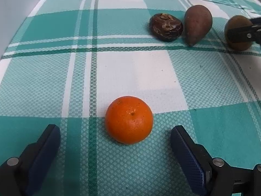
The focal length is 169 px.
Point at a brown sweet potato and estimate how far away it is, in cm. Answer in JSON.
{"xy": [197, 27], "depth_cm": 17.4}
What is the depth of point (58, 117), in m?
0.13
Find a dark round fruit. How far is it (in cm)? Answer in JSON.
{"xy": [166, 26], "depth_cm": 18.0}
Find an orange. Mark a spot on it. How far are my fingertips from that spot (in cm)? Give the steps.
Where the fingertips would meet: pixel (114, 126), depth ≈ 13.1 cm
Orange: pixel (129, 119), depth ≈ 10.2 cm
Forward = object depth − fingertip depth = 10.2 − 13.1 = -2.9 cm
Right of the fingertips ≈ 0.9 cm
Down from the fingertips ≈ -1.2 cm
Total distance = √(forward² + right² + down²) = √((-2.9)² + 0.9² + (-1.2)²) = 3.3 cm
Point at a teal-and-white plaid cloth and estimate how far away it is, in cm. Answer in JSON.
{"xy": [130, 71], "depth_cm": 15.9}
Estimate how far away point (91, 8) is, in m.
0.24
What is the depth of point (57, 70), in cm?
15.9
